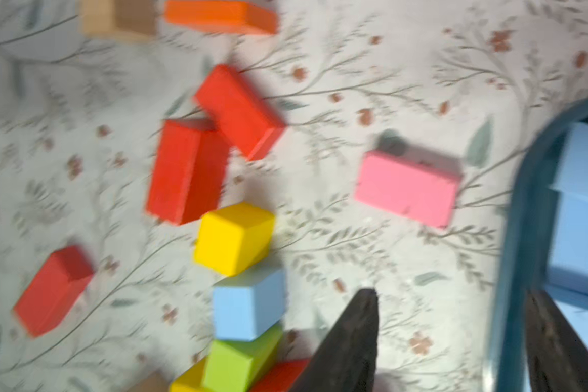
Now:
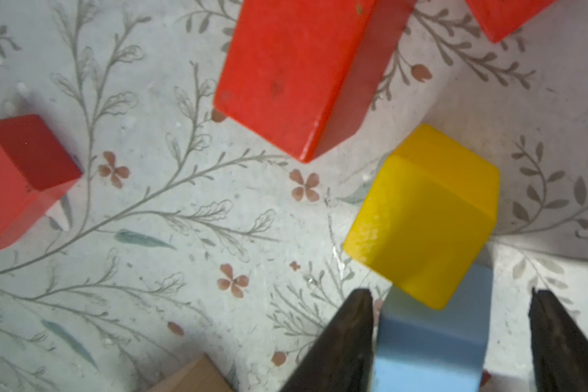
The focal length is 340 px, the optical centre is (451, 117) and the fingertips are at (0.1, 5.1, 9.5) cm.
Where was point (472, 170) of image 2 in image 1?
[254, 214]
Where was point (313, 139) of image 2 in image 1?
[181, 215]
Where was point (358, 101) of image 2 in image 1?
[205, 196]
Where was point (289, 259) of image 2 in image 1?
[195, 291]
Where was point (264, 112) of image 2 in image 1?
[163, 210]
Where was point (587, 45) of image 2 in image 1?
[295, 152]
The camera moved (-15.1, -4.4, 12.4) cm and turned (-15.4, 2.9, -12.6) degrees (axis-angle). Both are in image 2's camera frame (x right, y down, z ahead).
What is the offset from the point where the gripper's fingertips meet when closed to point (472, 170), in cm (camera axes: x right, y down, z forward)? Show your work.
In image 1: (254, 214)
Lens distortion: small
Without the rotation = (254, 214) rotated by (15.4, -2.9, 12.6) degrees = (228, 75)
Parallax in x = 228 − 472 = -244 px
Pixels from centre = 228 − 451 = -223 px
Depth = (focal length × move right − pixels from centre × move ahead) ÷ parallax = (340 × (-15.1) − (-223) × 12.4) ÷ (-244) = (-5134 − (-2765.2)) ÷ (-244) = -2368.8 ÷ (-244) = 9.7 cm
Right of the camera = (x − centre x) × depth ÷ focal length = (472 − 451) × 9.7 ÷ 340 = 0.6 cm
Down from the camera = (y − centre y) × depth ÷ focal length = (170 − 117) × 9.7 ÷ 340 = 1.5 cm
Offset = (right, down, depth) − fingertips = (0.6, 1.5, 9.7) − (0.1, 5.1, 9.5) = (0.5, -3.6, 0.2) cm
Between the fingers? no
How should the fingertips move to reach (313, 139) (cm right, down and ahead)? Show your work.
In image 1: (181, 215)
Lens distortion: small
Without the rotation = (181, 215) rotated by (15.4, -2.9, 12.6) degrees = (152, 60)
Parallax in x = 152 − 313 = -161 px
Pixels from centre = 152 − 451 = -299 px
Depth = (focal length × move right − pixels from centre × move ahead) ÷ parallax = (340 × (-15.1) − (-299) × 12.4) ÷ (-161) = (-5134 − (-3707.6)) ÷ (-161) = -1426.4 ÷ (-161) = 8.9 cm
Right of the camera = (x − centre x) × depth ÷ focal length = (313 − 451) × 8.9 ÷ 340 = -3.6 cm
Down from the camera = (y − centre y) × depth ÷ focal length = (139 − 117) × 8.9 ÷ 340 = 0.6 cm
Offset = (right, down, depth) − fingertips = (-3.6, 0.6, 8.9) − (0.1, 5.1, 9.5) = (-3.7, -4.5, -0.6) cm
Between the fingers? no
